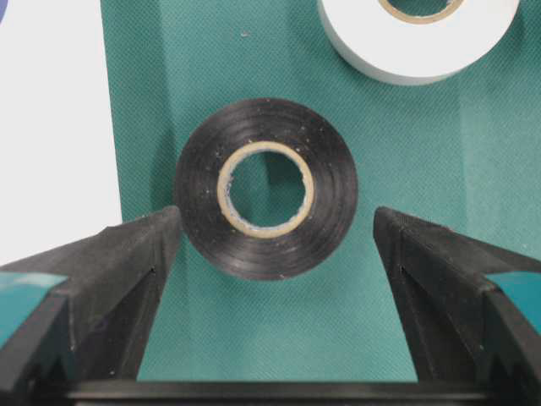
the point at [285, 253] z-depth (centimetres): 20
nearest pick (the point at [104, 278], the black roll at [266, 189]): point at [104, 278]
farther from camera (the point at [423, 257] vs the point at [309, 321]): point at [309, 321]
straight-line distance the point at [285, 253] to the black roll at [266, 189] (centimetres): 3
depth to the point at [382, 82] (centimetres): 22
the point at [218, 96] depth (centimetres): 22
